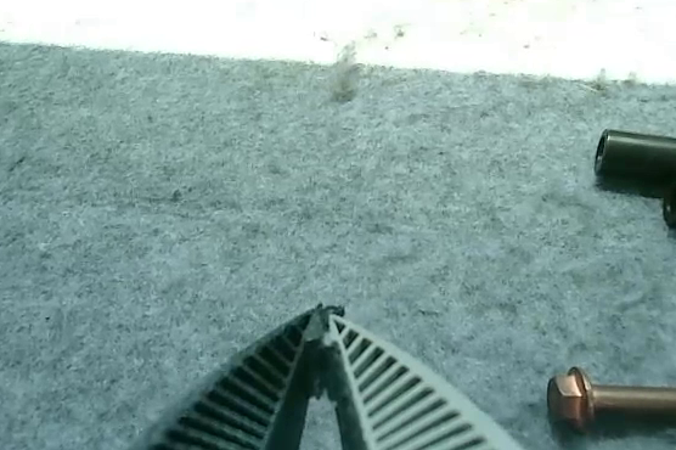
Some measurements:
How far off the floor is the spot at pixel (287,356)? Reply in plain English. It's 83 millimetres up.
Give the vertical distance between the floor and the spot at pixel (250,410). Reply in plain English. It's 100 millimetres up.
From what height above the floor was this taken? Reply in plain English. The camera is at 194 millimetres.
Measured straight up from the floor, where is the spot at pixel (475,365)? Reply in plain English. Its height is 0 millimetres.
